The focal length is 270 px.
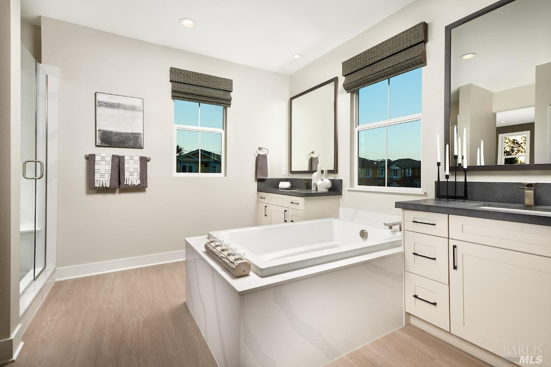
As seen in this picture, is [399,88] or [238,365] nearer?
[238,365]

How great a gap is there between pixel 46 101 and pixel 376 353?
11.6 ft

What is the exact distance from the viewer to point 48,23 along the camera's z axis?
2.68m

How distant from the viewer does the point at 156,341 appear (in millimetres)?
1730

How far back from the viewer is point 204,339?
5.73 ft

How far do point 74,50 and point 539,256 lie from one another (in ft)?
13.3

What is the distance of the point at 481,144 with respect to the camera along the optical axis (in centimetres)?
197

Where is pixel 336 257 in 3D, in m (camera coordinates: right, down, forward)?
(0.38, 0.46, 1.67)

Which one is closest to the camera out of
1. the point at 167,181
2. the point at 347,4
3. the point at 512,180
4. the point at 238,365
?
the point at 238,365

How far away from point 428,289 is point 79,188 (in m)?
3.31

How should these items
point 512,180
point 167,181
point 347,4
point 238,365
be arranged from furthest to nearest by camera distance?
point 167,181, point 347,4, point 512,180, point 238,365

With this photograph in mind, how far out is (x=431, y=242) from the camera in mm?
1758

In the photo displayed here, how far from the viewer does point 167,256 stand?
10.8ft

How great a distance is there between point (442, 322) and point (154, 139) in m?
3.24

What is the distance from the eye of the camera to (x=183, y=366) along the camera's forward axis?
1.51 meters

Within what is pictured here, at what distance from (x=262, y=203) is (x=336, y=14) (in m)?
2.40

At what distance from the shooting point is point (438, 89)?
2.25m

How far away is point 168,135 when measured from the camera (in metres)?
3.30

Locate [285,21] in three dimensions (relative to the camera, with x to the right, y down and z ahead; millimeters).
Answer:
(107, -1646, 2746)

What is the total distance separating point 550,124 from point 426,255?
1093 millimetres

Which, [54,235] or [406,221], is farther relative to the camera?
[54,235]

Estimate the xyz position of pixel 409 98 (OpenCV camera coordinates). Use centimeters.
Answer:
(126, -80, 255)

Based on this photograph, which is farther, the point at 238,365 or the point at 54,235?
the point at 54,235
